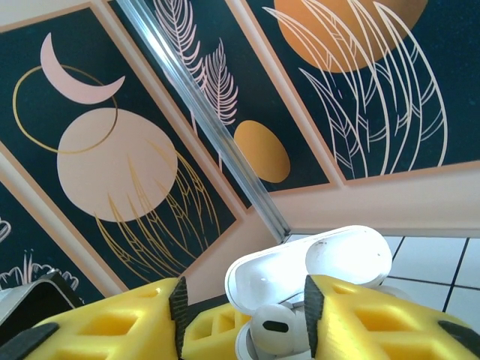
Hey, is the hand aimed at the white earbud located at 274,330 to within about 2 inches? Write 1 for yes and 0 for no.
1
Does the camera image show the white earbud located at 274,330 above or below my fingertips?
below
